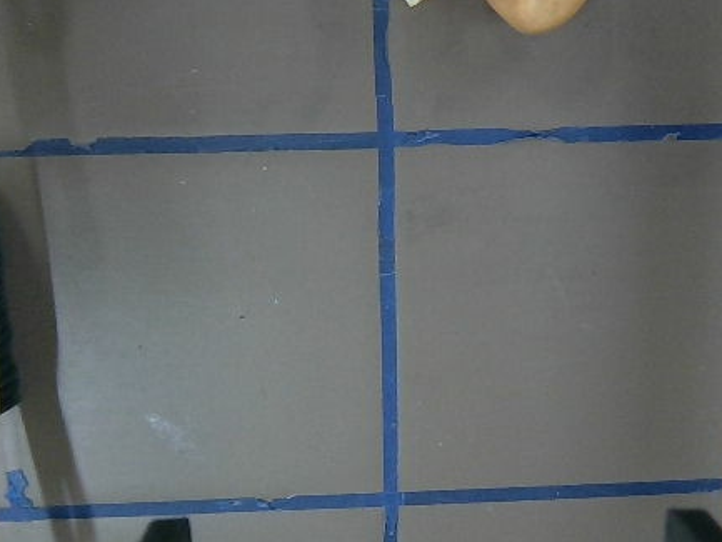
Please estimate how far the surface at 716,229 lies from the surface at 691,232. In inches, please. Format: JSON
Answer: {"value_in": 0.6}
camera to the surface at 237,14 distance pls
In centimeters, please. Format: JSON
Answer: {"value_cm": 45.3}
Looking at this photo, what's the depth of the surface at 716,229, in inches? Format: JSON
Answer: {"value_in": 19.2}
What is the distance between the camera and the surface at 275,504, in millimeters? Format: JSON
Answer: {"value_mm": 522}
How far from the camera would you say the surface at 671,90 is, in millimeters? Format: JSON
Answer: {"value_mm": 469}
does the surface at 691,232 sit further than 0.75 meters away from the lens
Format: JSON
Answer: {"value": false}
